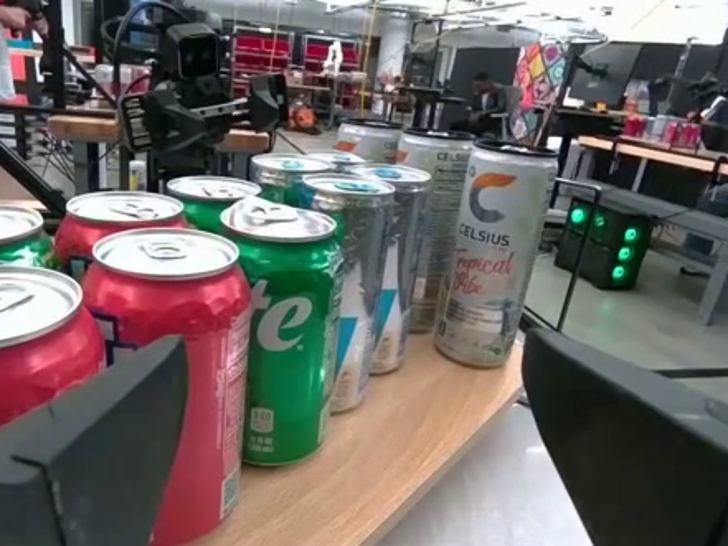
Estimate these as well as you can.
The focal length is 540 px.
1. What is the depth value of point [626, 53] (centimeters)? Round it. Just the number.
464
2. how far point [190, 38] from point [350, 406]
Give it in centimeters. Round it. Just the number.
42
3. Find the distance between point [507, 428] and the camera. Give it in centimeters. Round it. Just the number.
41
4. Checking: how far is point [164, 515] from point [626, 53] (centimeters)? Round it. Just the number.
530
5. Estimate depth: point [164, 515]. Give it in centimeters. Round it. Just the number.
21
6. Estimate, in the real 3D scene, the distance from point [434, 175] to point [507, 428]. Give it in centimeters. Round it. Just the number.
20
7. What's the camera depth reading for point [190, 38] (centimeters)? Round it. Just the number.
54
